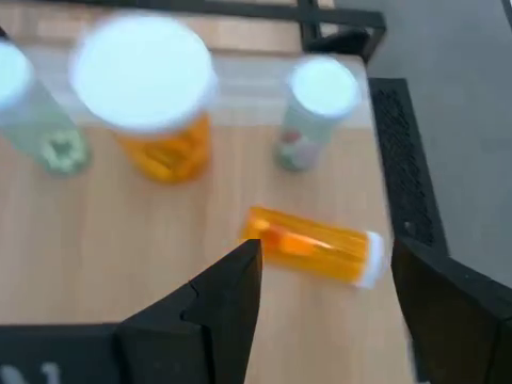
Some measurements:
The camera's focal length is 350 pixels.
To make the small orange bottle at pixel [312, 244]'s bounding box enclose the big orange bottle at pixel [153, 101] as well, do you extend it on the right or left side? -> Left.
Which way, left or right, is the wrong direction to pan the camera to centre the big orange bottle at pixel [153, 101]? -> Right.
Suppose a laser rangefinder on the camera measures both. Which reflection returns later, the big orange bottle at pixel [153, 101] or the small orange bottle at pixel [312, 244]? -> The small orange bottle.
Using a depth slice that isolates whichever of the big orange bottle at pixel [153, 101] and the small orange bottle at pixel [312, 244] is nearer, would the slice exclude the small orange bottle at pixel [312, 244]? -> Yes.
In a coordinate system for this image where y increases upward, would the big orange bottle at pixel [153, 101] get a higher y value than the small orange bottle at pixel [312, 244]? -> Yes.
